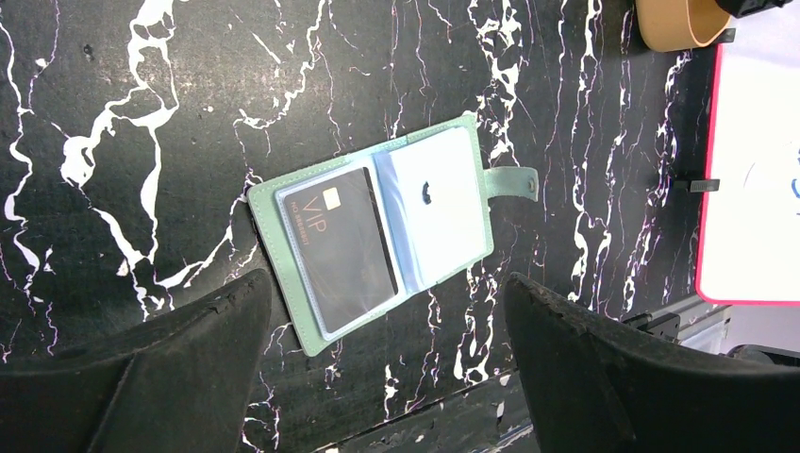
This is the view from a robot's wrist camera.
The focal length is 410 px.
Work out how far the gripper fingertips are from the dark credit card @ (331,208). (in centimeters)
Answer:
8.8 cm
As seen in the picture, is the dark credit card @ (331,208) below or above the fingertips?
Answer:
above
